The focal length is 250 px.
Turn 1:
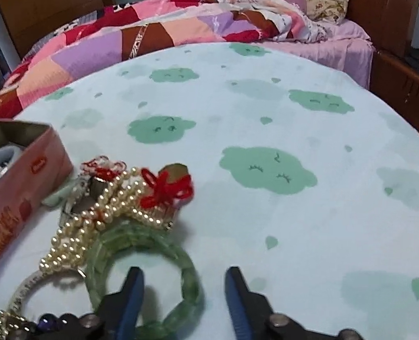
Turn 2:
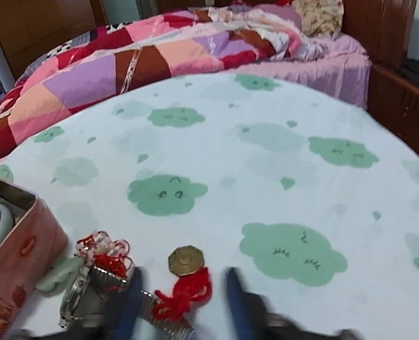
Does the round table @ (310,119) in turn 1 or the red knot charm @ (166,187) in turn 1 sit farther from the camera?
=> the round table
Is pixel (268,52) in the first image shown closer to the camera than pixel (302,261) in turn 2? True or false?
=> false
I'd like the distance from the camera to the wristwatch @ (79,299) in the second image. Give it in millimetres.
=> 109 mm
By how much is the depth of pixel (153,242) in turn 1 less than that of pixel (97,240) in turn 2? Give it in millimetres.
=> 26 mm
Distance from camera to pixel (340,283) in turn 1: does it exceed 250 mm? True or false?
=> false
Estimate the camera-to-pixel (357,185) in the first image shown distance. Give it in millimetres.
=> 157 mm
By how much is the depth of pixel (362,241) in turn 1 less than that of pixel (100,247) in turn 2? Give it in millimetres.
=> 26 mm
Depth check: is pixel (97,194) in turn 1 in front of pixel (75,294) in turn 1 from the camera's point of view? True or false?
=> false
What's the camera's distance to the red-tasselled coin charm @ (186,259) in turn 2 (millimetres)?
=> 147 mm
